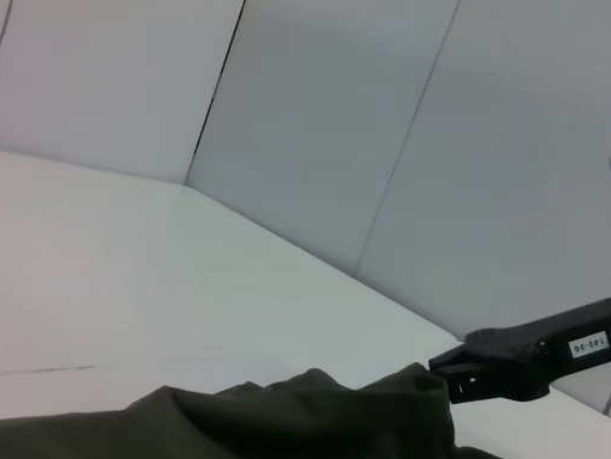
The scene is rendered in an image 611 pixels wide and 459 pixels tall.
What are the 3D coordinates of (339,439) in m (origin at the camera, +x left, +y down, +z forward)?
(-0.021, 0.130, 0.452)

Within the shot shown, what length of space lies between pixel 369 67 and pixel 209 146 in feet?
1.044

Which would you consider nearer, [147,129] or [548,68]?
[548,68]

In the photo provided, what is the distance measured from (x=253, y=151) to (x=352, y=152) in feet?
0.610

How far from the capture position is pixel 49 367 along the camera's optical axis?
47.1cm

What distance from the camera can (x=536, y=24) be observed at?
91.7 centimetres

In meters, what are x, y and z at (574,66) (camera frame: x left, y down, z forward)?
(-0.323, -0.196, 0.889)

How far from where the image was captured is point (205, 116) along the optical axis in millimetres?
1224

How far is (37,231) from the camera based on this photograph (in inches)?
28.95

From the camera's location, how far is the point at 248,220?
1.167 metres

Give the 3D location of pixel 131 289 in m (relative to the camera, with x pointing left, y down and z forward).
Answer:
(0.160, 0.056, 0.667)

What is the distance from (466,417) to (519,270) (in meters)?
0.303

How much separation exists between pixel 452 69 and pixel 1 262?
63.0 centimetres

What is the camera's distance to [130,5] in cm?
104.6

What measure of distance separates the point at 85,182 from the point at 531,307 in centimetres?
61.5

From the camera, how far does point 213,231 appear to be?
1.012m

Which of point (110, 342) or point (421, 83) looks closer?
point (110, 342)

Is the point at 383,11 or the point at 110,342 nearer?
the point at 110,342

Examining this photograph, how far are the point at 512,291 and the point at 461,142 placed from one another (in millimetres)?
205

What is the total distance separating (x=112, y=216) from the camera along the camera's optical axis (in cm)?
89.2

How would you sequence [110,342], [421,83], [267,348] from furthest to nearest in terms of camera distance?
[421,83]
[267,348]
[110,342]

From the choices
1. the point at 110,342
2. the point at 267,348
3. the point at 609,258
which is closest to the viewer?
the point at 110,342

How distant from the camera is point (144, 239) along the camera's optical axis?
2.787ft
